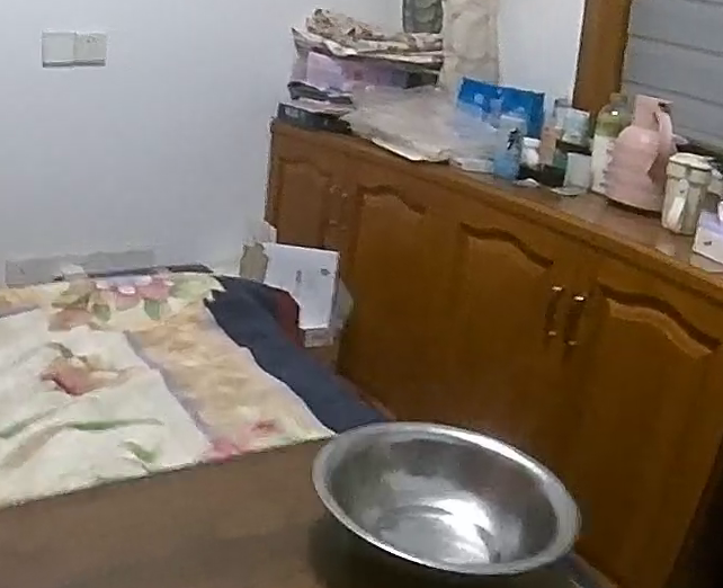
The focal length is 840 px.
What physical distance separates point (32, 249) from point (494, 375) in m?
1.24

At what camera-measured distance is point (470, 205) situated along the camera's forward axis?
1.75m

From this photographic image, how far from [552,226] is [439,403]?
1.737 ft

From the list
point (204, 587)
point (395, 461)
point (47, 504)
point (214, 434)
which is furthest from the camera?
point (214, 434)

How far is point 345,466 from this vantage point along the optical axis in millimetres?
421

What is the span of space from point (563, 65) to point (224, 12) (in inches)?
35.70

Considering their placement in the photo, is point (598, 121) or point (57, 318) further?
point (598, 121)

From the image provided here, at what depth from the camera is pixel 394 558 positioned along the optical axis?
35.6 centimetres

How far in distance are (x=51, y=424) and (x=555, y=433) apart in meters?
0.97

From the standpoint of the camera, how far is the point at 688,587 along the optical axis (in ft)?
4.53

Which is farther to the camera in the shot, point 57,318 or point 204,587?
point 57,318

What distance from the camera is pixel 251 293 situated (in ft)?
4.99

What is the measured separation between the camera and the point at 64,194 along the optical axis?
2.12 metres

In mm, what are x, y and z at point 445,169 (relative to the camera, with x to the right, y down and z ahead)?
(188, -281, 1854)

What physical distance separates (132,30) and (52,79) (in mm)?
247

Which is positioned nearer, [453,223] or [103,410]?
[103,410]

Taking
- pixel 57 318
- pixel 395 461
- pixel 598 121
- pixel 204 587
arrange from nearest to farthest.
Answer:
pixel 204 587 → pixel 395 461 → pixel 57 318 → pixel 598 121

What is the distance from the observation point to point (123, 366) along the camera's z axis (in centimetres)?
121.3

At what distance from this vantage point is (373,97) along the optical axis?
2.10 metres

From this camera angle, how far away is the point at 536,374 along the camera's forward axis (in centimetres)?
162.7

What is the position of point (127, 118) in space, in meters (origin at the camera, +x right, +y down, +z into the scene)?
(-0.605, -0.486, 2.157)

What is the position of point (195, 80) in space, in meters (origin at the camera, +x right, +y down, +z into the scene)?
(-0.436, -0.599, 2.229)

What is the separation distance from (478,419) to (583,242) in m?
0.48
